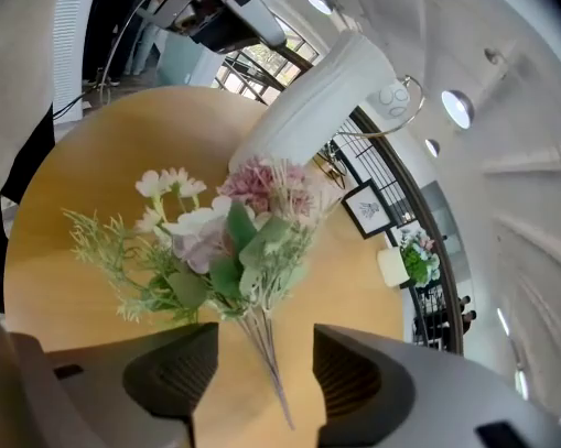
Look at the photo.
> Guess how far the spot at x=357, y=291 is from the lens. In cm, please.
About 33.4 cm from the camera.
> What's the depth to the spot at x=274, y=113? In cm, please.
It's roughly 20.1 cm from the lens.
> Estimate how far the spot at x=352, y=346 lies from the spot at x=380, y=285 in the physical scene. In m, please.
My estimate is 0.480 m.
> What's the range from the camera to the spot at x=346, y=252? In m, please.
0.375 m.
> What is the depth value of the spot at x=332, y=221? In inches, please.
15.7 in, roughly.
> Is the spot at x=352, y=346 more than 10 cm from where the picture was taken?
No.
